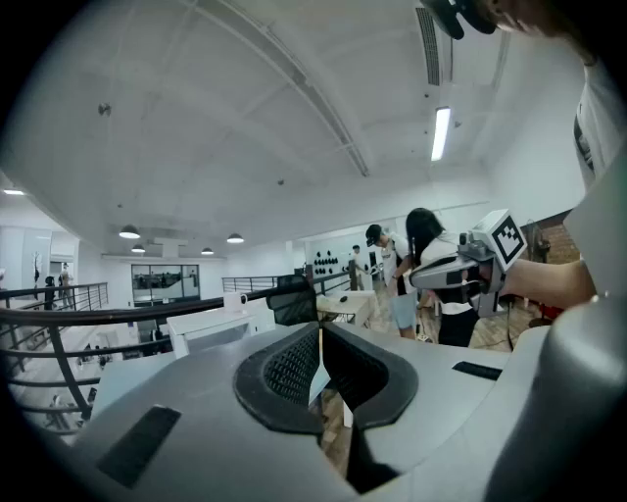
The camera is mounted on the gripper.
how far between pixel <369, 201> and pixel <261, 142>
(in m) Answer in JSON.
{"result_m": 2.73}
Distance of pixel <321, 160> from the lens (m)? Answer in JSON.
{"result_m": 3.04}
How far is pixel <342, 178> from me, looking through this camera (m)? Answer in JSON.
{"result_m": 3.75}
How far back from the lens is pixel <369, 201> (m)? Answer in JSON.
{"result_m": 3.48}
